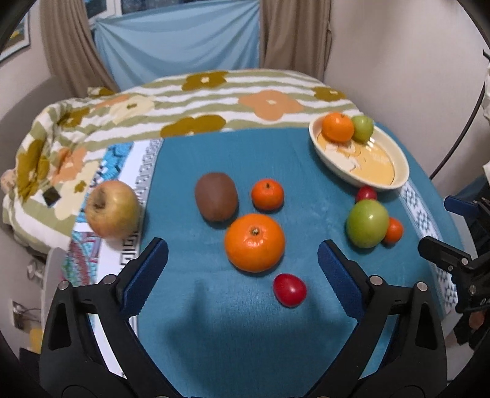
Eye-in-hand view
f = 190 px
width of the kiwi at <216, 196> in scene = 4.8 cm
the kiwi at <216, 196> to the small mandarin at <267, 195> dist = 5.7 cm
the yellowish apple at <112, 208> ↔ the red plum at <289, 289> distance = 19.0 cm
